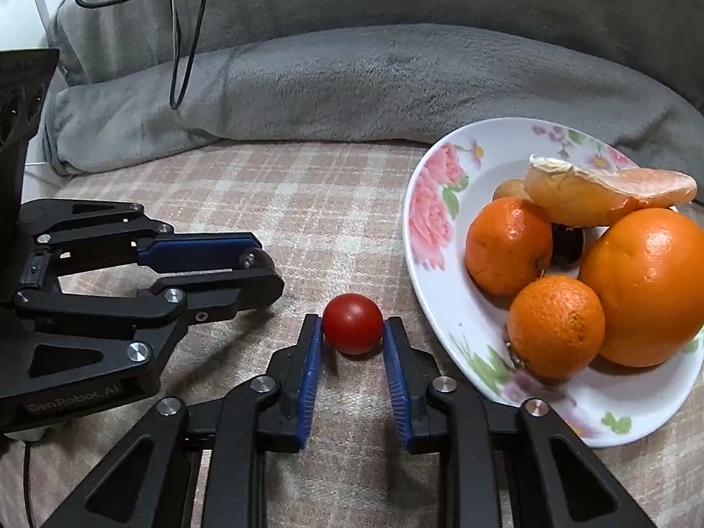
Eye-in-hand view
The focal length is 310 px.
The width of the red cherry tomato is 0.02 meters.
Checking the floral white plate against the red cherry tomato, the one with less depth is the red cherry tomato.
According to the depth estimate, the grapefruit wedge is 0.09 meters from the camera.
